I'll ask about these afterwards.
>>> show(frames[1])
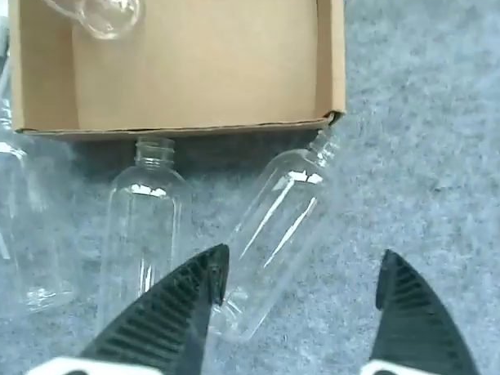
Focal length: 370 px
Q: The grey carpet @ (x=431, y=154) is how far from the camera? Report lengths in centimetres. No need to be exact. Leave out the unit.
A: 19
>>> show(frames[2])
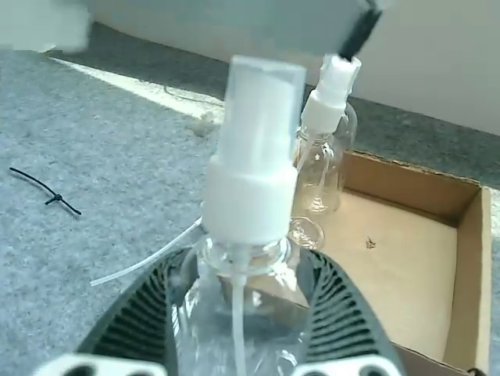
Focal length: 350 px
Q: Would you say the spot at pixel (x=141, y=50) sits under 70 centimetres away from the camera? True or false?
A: True
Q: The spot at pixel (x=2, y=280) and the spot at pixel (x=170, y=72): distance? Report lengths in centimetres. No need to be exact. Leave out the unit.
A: 35
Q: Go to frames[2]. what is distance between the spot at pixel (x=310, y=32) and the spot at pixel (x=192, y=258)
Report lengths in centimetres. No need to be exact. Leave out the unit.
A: 7
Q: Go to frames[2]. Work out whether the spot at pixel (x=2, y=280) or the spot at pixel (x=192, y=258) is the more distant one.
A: spot at pixel (x=2, y=280)
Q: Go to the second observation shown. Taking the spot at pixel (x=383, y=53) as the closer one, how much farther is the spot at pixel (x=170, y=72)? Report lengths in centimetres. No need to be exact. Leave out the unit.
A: 10
